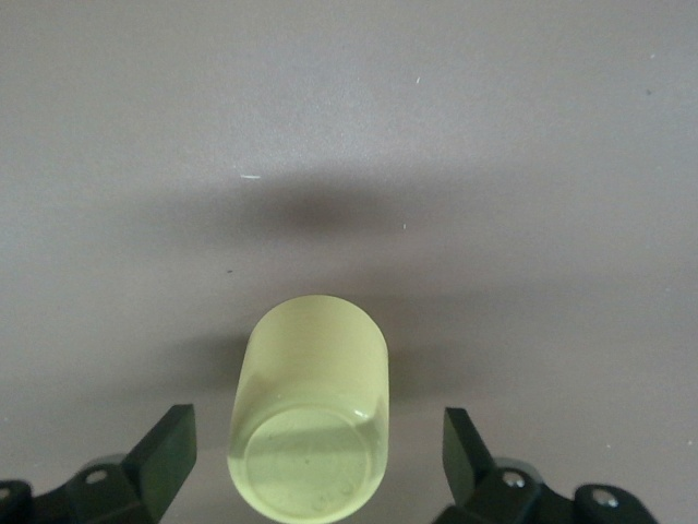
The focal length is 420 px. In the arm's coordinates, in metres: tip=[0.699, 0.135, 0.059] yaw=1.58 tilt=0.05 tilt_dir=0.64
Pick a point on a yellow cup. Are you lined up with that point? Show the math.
Yellow cup: at (316, 404)
Going straight down, the gripper lands at: (323, 417)
Gap right in the image ≈ -0.002 m
Gap up in the image ≈ 0.016 m
Image right, in the arm's axes = (cos(yaw), sin(yaw)) = (cos(1.58), sin(1.58)) = (-0.009, 1.000)
Image up, in the arm's axes = (-sin(yaw), cos(yaw)) = (-1.000, -0.009)
Move = gap right * image right + gap up * image up = -0.002 * (-0.009, 1.000) + 0.016 * (-1.000, -0.009) = (-0.016, -0.002) m
Goal = tip + move = (0.699, 0.135) + (-0.016, -0.002) = (0.683, 0.133) m
Distance to move = sqrt((-0.016)^2 + (-0.002)^2) = 0.016 m
Lined up (within 0.02 m)? 0.016 < 0.02, so yes
